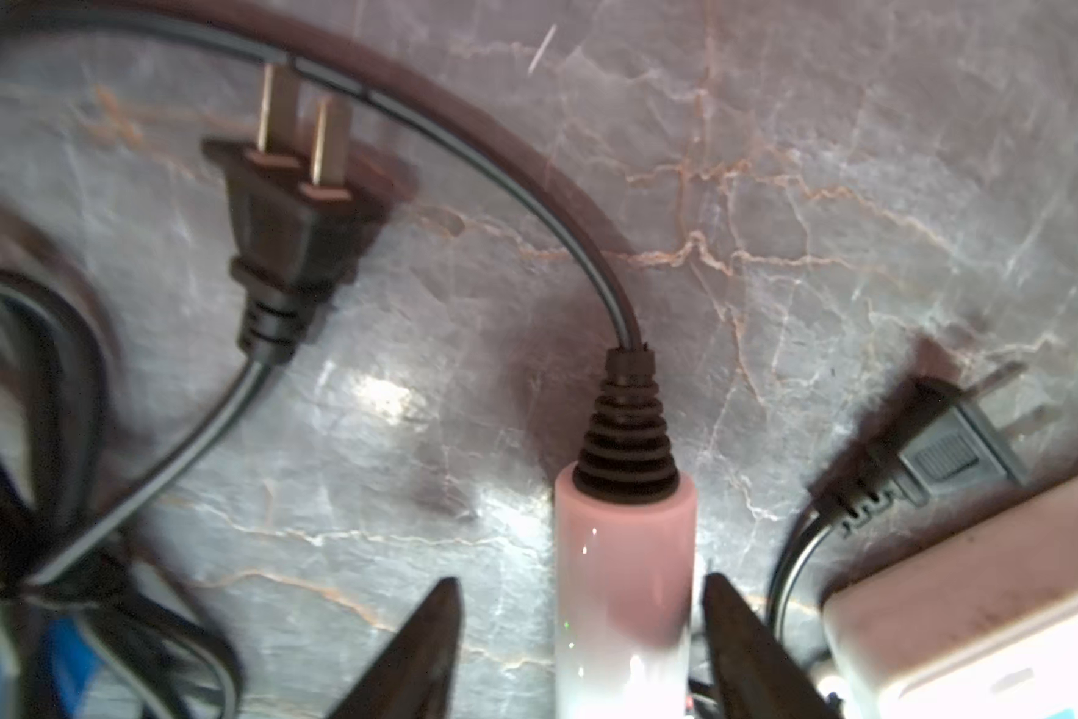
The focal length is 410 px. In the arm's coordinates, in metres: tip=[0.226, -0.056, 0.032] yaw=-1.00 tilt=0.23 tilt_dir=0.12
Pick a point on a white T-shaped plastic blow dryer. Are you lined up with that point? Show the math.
White T-shaped plastic blow dryer: pixel (624, 557)
Spot straight below the gripper: (581, 596)
Offset right in the picture ~ 0.008 m
Offset up in the picture ~ 0.015 m
Picture right, in the arm's axes = (cos(yaw), sin(yaw)) = (cos(-1.00), sin(-1.00)) = (0.540, -0.841)
Picture up, in the arm's axes = (-sin(yaw), cos(yaw)) = (0.841, 0.540)
Move = offset right * picture right + offset up * picture up = 0.008 * (0.540, -0.841) + 0.015 * (0.841, 0.540) = (0.017, 0.001) m
Target = tip + move = (0.226, -0.056) + (0.017, 0.001) = (0.243, -0.055) m
Length of the move = sqrt(0.017**2 + 0.001**2) = 0.017 m
Lined up (within 0.02 m)? 0.017 < 0.02, so yes
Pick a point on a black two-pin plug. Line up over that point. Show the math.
Black two-pin plug: pixel (285, 209)
Spot straight below the gripper: (581, 596)
Offset right in the picture ~ -0.054 m
Offset up in the picture ~ 0.080 m
Picture right, in the arm's axes = (cos(yaw), sin(yaw)) = (cos(-1.00), sin(-1.00)) = (0.540, -0.841)
Picture up, in the arm's axes = (-sin(yaw), cos(yaw)) = (0.841, 0.540)
Move = offset right * picture right + offset up * picture up = -0.054 * (0.540, -0.841) + 0.080 * (0.841, 0.540) = (0.038, 0.089) m
Target = tip + move = (0.226, -0.056) + (0.038, 0.089) = (0.264, 0.033) m
Length of the move = sqrt(0.038**2 + 0.089**2) = 0.097 m
Lined up already (within 0.02 m)? 0.097 >= 0.02, so no
